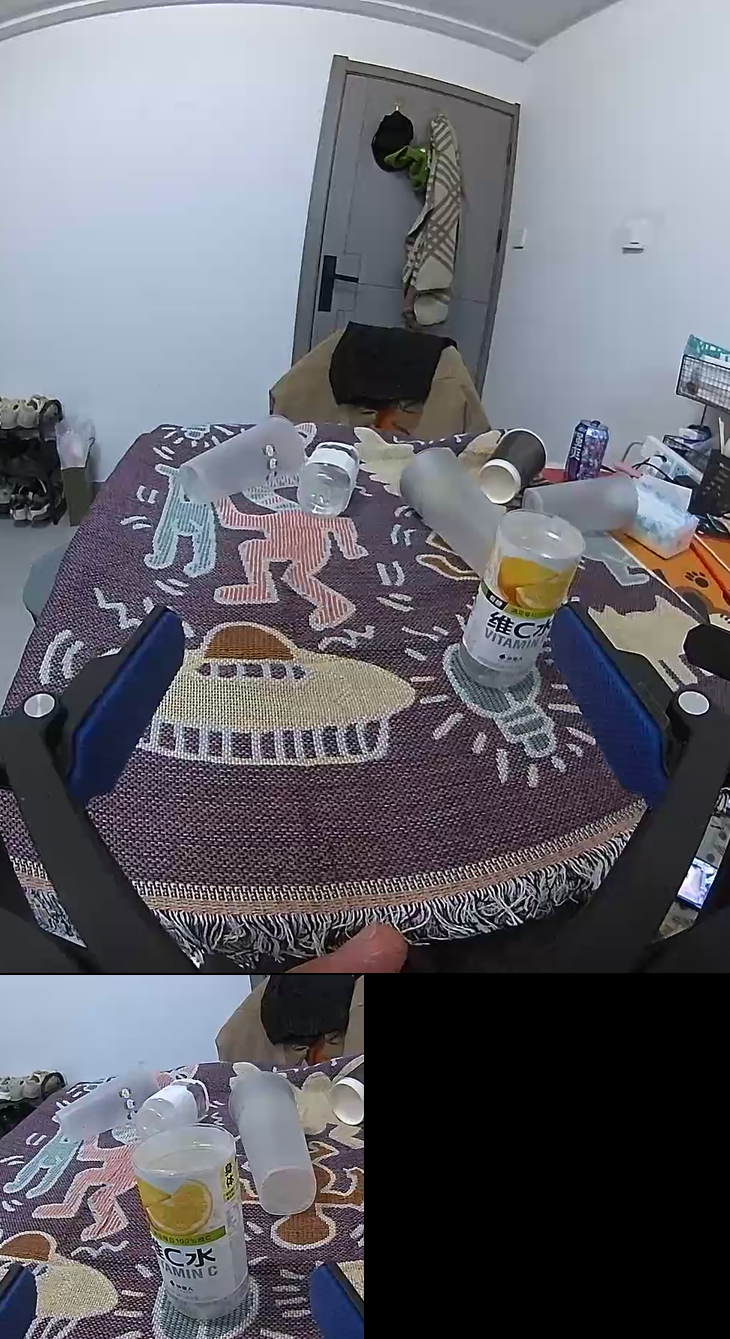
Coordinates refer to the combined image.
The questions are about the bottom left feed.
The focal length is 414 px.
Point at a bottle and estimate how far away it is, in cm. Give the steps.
Position in the image: (197, 1225)
Opposite edges: (149, 1230), (242, 1215)
Span in the image = sqrt((242 - 149)^2 + (1230 - 1215)^2) = 94 px
Physical span ≈ 5.8 cm
Depth = focal length * physical span / span in the image = 414 * 5.8 / 94 = 25.5 cm
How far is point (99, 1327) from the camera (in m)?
0.294
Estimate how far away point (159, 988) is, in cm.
185.1
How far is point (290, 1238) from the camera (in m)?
0.348
